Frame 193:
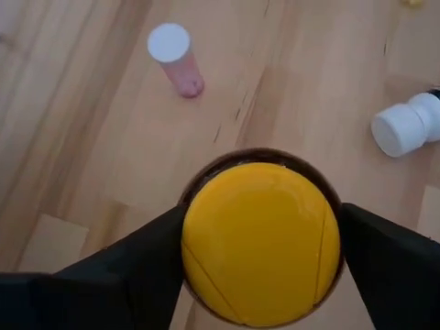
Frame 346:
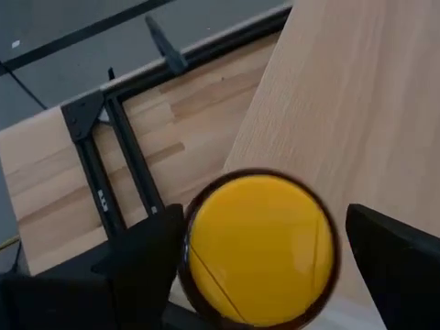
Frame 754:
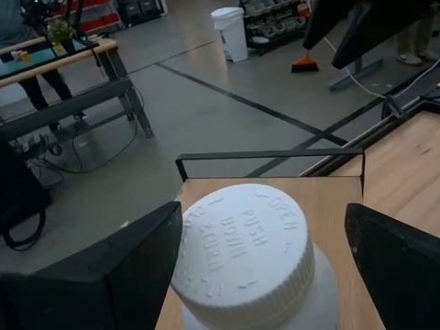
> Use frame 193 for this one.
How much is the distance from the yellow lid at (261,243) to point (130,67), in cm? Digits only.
21.6
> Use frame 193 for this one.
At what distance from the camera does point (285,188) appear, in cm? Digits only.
8.3
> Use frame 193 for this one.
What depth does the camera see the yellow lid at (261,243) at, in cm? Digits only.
8.2
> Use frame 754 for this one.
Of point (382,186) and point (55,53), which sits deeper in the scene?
point (55,53)
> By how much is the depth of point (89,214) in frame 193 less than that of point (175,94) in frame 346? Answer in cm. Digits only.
19.2
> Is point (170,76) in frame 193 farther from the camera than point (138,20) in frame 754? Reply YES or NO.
NO.
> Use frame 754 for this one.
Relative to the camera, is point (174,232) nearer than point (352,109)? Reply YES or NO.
YES.
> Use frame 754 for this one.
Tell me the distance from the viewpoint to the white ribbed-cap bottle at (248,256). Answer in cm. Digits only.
9.4
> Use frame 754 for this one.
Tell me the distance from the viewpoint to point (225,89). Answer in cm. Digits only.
290.5
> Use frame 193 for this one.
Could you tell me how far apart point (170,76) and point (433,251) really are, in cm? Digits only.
18.4
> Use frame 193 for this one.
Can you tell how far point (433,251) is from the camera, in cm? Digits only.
6.6
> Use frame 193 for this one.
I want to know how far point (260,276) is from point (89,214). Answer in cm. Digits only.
18.9
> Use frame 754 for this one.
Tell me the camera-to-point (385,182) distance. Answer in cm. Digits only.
43.7
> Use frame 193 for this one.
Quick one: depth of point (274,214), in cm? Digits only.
8.2
